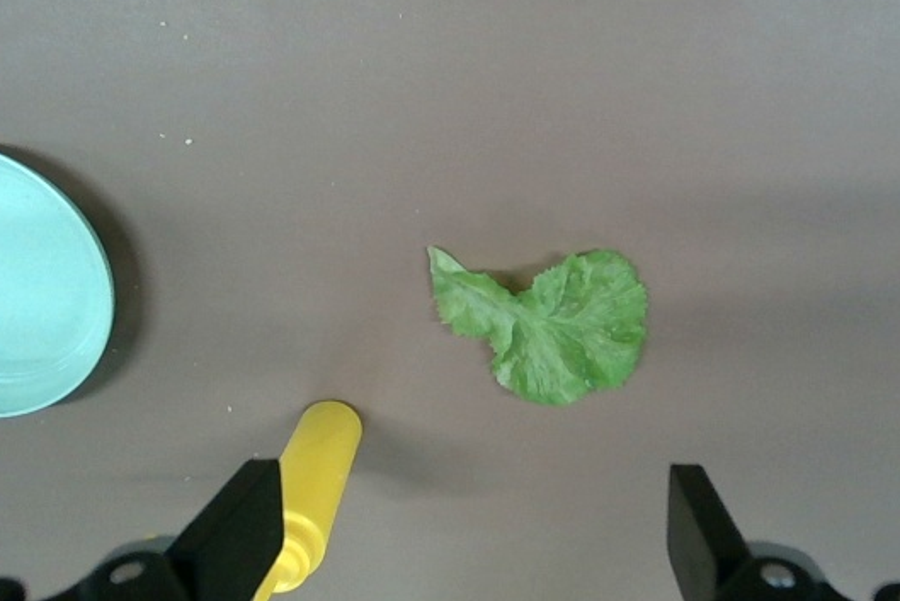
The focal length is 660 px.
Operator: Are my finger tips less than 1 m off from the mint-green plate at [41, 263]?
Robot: Yes
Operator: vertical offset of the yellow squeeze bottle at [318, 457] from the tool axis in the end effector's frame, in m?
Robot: Down 0.114 m
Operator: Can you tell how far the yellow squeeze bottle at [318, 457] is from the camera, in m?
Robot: 0.433 m
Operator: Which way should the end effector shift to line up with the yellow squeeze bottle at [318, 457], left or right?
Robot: Left
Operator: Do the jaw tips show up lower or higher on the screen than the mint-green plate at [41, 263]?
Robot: Lower
